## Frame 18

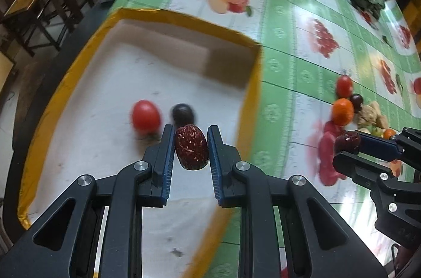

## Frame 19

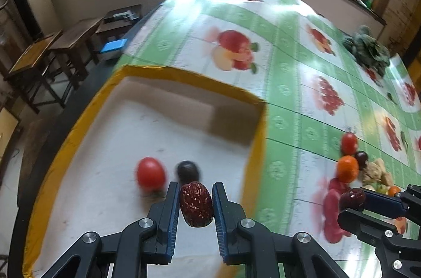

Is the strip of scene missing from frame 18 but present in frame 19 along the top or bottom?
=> top
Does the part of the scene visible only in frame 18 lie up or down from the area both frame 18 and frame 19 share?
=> down
